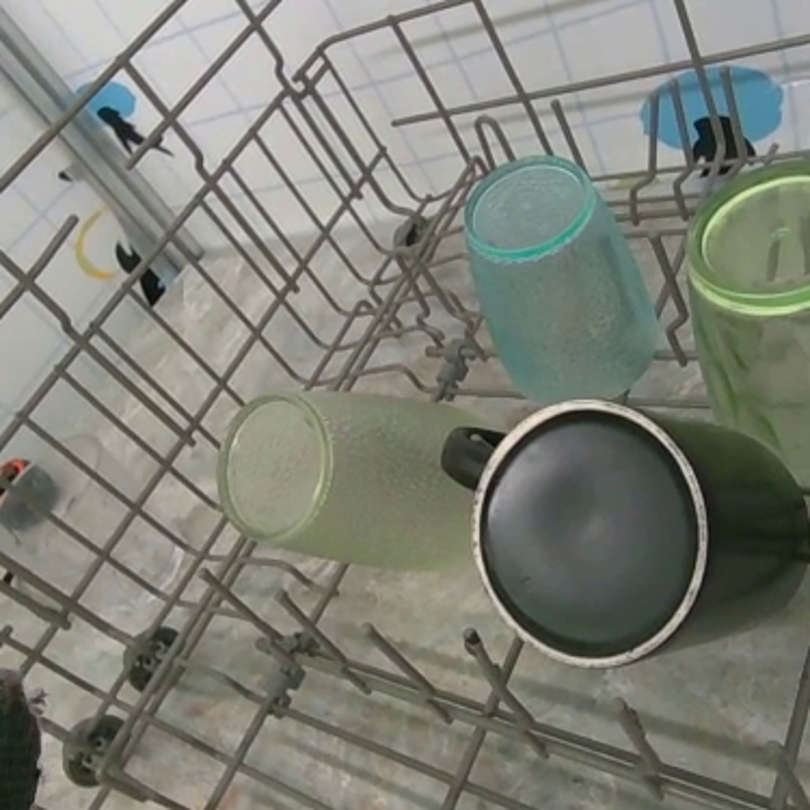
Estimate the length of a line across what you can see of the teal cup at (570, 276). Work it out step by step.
True size ≈ 6.8 cm
Edges: (482, 312), (632, 252)
Size in the image = √((632 - 482)² + (312 - 252)²) = 162 px
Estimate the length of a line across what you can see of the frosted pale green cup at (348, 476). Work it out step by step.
True size ≈ 6.6 cm
Edges: (337, 560), (360, 393)
Size in the image = √((360 - 337)² + (560 - 393)²) = 169 px
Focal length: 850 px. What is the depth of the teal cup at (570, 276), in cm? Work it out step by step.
Depth = focal length · true size / size in the image = 850 · 6.8 / 162 = 35.7 cm
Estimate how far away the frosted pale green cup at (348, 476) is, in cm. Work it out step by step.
Depth = focal length · true size / size in the image = 850 · 6.6 / 169 = 33.2 cm
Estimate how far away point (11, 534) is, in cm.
64.3
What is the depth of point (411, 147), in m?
0.67
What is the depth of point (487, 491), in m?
0.28
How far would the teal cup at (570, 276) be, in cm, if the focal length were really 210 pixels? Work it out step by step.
Depth = focal length · true size / size in the image = 210 · 6.8 / 162 = 8.8 cm
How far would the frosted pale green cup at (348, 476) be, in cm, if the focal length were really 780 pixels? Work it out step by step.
Depth = focal length · true size / size in the image = 780 · 6.6 / 169 = 30.5 cm
